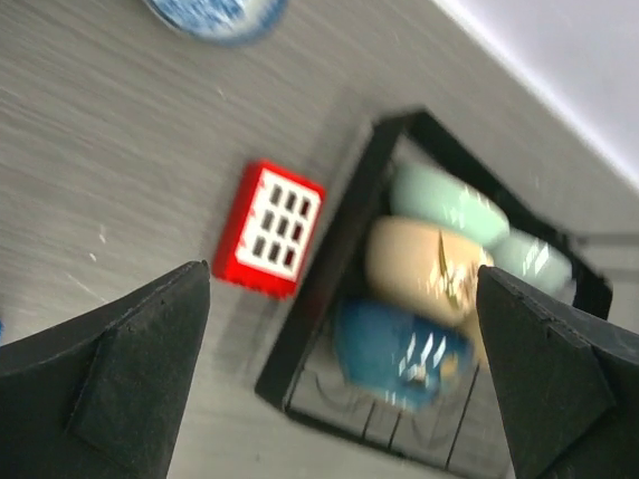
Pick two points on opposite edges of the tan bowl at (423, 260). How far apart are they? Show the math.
Real size: about 6.9 cm
Edge pixels: (407, 308), (438, 227)
Size in pixels = sqrt((438 - 407)^2 + (308 - 227)^2) = 87 px
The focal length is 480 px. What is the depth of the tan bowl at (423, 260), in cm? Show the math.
Distance from the camera = focal length * real size / size in pixels = 480 * 6.9 / 87 = 38.1 cm
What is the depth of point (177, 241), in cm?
37.7
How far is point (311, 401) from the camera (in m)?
0.442
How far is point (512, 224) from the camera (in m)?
0.529
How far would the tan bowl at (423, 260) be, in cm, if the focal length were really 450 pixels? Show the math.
Distance from the camera = focal length * real size / size in pixels = 450 * 6.9 / 87 = 35.7 cm
